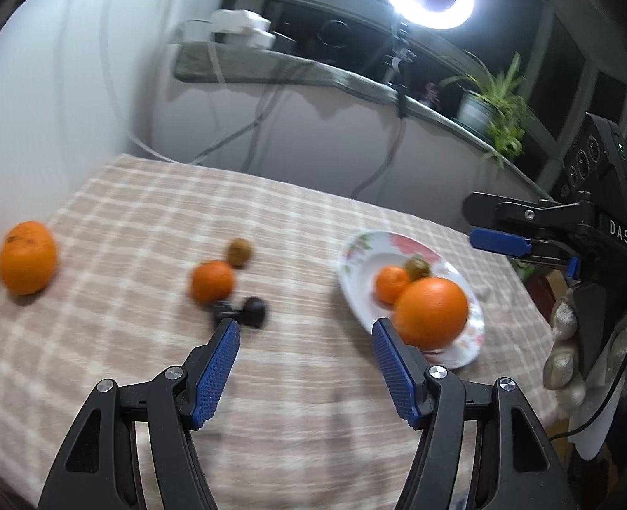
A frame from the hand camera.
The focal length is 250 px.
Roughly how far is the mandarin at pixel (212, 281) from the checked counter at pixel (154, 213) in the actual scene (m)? around 0.141 meters
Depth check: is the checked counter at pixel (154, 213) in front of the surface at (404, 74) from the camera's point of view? yes
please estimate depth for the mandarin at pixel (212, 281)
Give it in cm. around 17.9 centimeters
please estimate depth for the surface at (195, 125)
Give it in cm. around 42.5 centimeters
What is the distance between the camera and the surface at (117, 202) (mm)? around 238 millimeters
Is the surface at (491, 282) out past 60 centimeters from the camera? no
